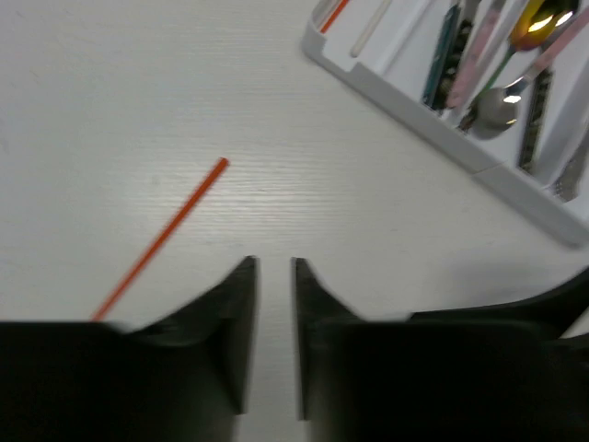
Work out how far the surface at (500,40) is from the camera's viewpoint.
Close to 36.4 cm.
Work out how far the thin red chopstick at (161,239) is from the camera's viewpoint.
Close to 30.1 cm.
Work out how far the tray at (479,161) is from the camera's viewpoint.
Close to 33.1 cm.
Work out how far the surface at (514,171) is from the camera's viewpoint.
Close to 31.4 cm.
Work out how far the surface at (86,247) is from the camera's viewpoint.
Close to 29.1 cm.
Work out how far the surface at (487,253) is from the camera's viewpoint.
Close to 34.7 cm.
